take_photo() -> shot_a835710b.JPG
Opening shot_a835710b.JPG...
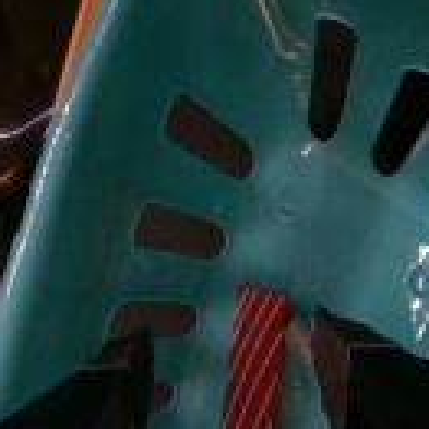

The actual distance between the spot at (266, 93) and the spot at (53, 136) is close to 0.100m.
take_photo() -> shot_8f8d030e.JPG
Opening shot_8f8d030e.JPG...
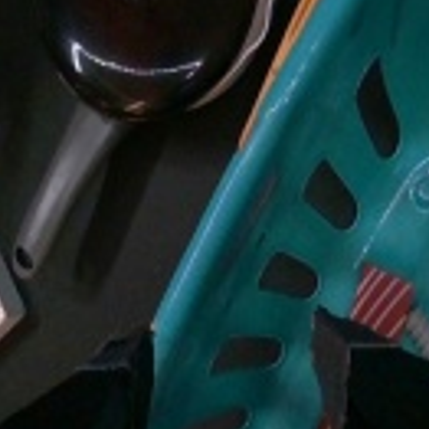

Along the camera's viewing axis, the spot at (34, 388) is 0.308m out.
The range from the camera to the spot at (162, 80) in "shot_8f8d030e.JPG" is 0.249m.
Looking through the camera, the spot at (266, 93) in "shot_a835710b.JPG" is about 0.213m away.
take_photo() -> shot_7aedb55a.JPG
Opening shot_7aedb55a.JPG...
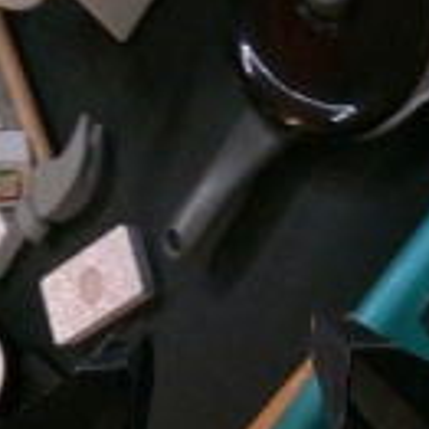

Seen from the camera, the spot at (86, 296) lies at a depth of 0.332m.
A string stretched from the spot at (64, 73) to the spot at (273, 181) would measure 0.170m.
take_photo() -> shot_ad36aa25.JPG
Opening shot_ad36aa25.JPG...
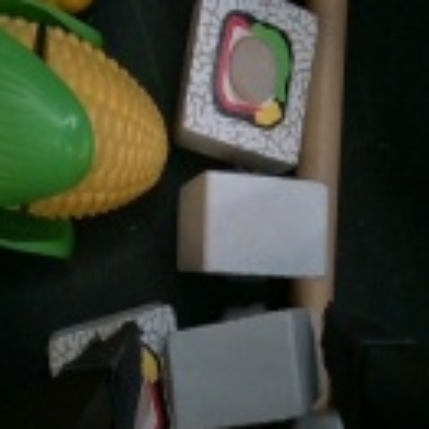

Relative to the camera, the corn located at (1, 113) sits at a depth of 0.124m.
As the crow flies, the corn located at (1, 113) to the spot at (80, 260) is 0.051m.
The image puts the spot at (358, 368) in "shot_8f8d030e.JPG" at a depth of 0.111m.
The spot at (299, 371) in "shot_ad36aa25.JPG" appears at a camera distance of 0.128m.
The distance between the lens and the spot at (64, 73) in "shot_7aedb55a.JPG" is 0.381m.
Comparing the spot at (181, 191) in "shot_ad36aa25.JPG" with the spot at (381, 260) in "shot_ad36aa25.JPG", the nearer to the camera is the spot at (181, 191) in "shot_ad36aa25.JPG".
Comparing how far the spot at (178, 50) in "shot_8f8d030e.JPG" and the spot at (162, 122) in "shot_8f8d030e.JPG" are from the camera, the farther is the spot at (162, 122) in "shot_8f8d030e.JPG".
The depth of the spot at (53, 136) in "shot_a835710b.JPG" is 0.139m.
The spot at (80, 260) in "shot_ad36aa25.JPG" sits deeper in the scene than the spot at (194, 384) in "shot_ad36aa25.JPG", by 0.027m.
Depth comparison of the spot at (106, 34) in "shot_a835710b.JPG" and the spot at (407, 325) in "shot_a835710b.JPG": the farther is the spot at (407, 325) in "shot_a835710b.JPG".
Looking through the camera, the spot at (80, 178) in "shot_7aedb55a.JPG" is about 0.341m away.
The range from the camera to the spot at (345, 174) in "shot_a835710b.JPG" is 0.239m.
